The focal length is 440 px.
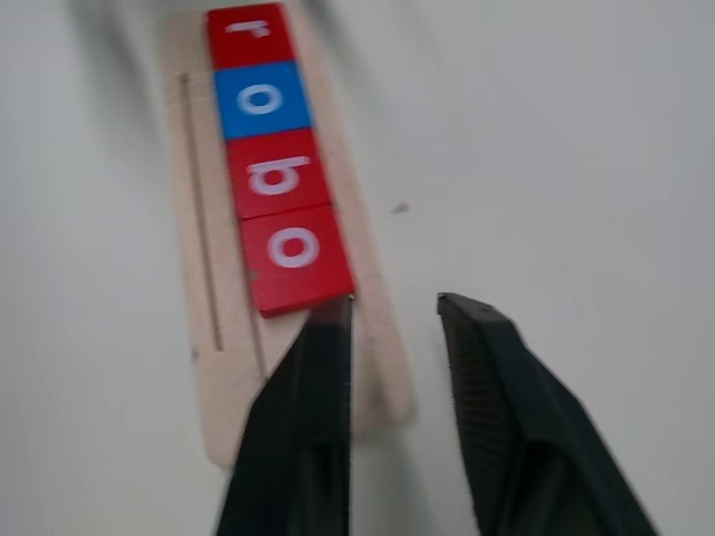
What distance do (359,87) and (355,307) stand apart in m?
0.099

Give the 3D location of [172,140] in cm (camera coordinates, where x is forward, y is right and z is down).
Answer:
(15.7, -6.4, -4.6)

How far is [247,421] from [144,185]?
0.127 meters

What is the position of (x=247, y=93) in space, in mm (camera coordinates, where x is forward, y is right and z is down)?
(157, -37, -63)

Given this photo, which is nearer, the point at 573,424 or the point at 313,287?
the point at 573,424

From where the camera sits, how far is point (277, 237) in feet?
0.446

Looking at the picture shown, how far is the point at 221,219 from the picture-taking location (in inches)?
5.69

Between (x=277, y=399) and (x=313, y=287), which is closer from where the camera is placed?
(x=277, y=399)

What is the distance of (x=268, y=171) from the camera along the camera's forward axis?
145mm

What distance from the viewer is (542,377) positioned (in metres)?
0.068

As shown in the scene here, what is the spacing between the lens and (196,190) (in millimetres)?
149

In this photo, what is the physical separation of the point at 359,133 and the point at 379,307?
0.075 metres

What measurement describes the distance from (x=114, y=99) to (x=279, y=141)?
7.9 centimetres

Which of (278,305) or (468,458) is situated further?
(278,305)

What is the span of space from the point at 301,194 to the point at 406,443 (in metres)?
0.083

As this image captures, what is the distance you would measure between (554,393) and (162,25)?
195mm

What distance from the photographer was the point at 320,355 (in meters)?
0.072

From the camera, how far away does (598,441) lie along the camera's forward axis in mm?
64

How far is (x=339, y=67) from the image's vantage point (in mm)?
186

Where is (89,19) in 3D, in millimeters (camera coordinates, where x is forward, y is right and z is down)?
(186, -112, -106)

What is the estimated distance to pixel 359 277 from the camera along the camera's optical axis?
0.143m
